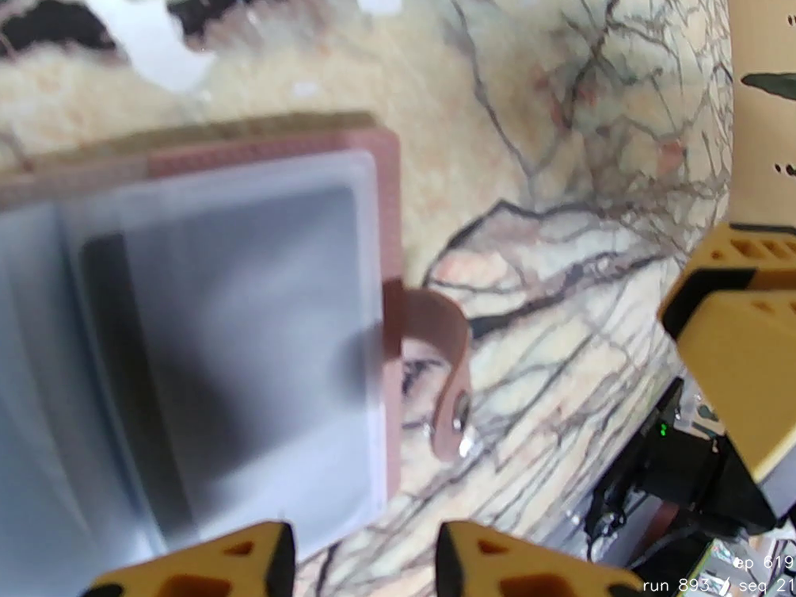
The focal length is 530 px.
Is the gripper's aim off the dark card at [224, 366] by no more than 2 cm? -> nope
